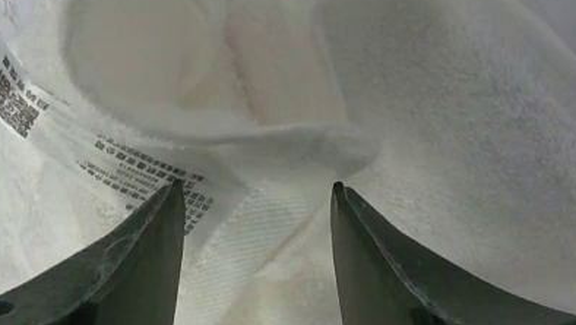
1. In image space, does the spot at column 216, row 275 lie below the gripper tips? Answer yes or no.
Yes
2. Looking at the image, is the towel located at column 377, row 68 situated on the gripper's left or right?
Right
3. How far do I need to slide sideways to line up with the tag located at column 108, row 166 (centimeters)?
4 centimeters to the left
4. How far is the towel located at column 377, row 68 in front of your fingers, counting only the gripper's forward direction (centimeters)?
Roughly 4 centimeters
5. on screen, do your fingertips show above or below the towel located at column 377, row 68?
Below
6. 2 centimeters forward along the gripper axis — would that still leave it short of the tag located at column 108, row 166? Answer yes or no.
No
